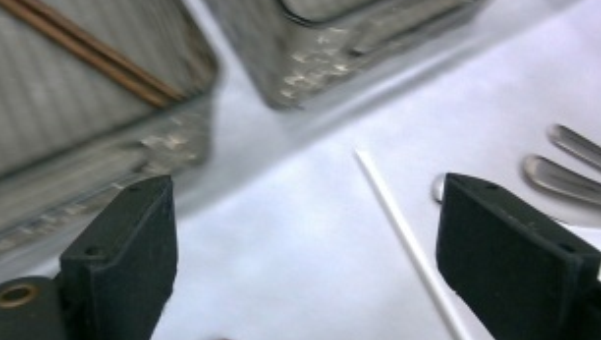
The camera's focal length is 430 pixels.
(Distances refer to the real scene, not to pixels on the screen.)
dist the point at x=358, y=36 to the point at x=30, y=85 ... 161 millimetres.
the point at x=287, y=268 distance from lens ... 204 millimetres.
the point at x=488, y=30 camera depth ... 269 millimetres.
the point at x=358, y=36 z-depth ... 187 millimetres.
